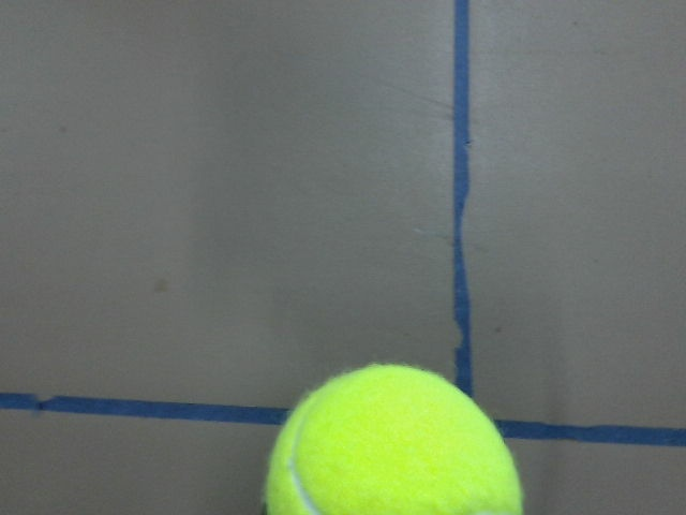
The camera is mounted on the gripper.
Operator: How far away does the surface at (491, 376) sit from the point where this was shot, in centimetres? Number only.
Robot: 29.6
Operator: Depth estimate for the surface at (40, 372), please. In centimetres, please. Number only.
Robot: 32.1
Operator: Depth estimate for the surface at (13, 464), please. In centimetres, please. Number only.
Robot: 31.2
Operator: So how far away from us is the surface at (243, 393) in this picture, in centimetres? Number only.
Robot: 30.8
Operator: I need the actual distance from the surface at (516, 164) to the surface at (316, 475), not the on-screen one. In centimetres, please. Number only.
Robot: 25.2
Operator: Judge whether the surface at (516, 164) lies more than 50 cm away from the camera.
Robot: No
